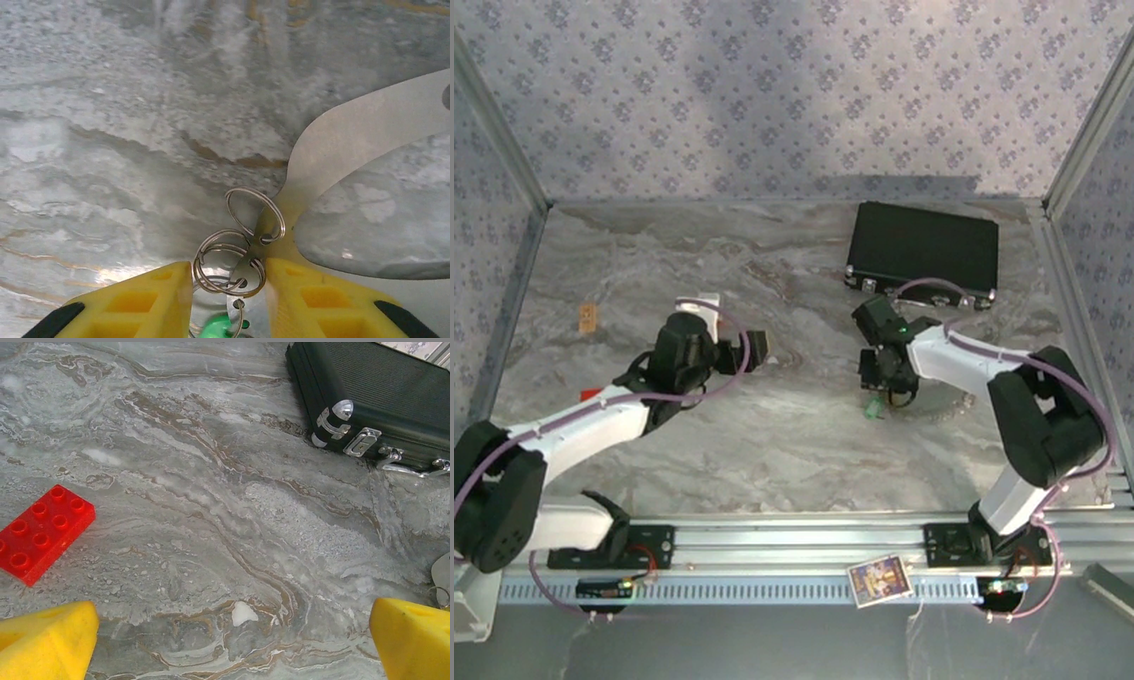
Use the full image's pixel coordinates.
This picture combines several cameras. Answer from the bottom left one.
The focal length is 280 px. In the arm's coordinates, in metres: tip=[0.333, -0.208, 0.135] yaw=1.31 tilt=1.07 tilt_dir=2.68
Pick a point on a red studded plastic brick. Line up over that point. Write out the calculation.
Red studded plastic brick: at (42, 532)
Spot straight below the gripper: (172, 653)
Gap right in the picture ≈ -0.097 m
Gap up in the picture ≈ 0.063 m
Picture right, in the arm's axes = (cos(yaw), sin(yaw)) = (cos(1.31), sin(1.31)) = (0.258, 0.966)
Picture up, in the arm's axes = (-sin(yaw), cos(yaw)) = (-0.966, 0.258)
Move = gap right × picture right + gap up × picture up = -0.097 × (0.258, 0.966) + 0.063 × (-0.966, 0.258) = (-0.086, -0.077) m
New position = tip + move = (0.333, -0.208) + (-0.086, -0.077) = (0.247, -0.285) m
Distance to move = √((-0.086)² + (-0.077)²) = 0.115 m
Lined up to begin with (within 0.02 m)? 0.115 ≥ 0.02, so no
